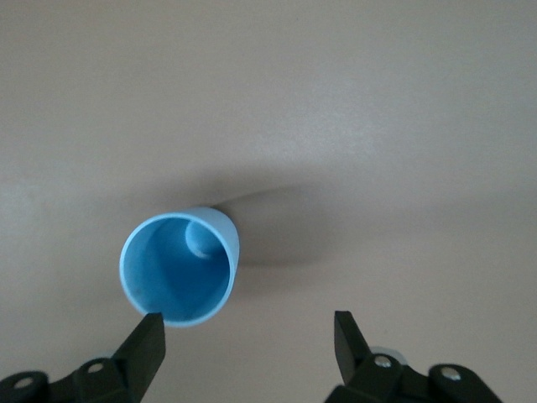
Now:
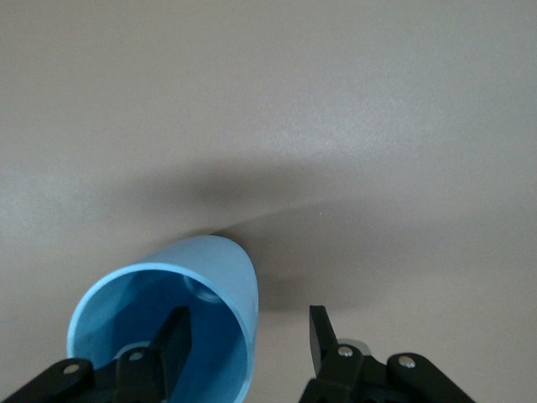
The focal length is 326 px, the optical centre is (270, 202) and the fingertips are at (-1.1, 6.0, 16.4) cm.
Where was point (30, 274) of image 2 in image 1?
[72, 239]
